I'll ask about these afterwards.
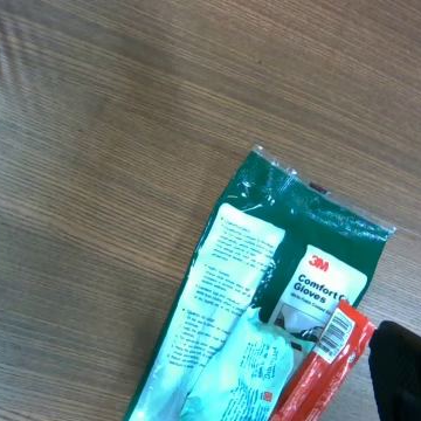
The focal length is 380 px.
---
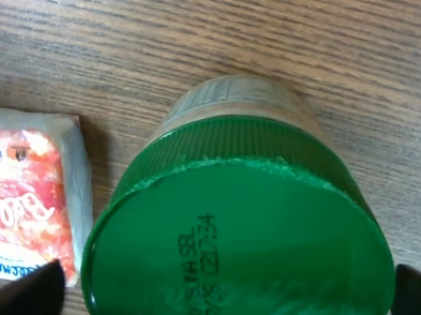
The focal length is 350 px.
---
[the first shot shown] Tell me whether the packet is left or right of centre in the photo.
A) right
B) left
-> A)
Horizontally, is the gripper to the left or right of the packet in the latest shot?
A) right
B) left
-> A)
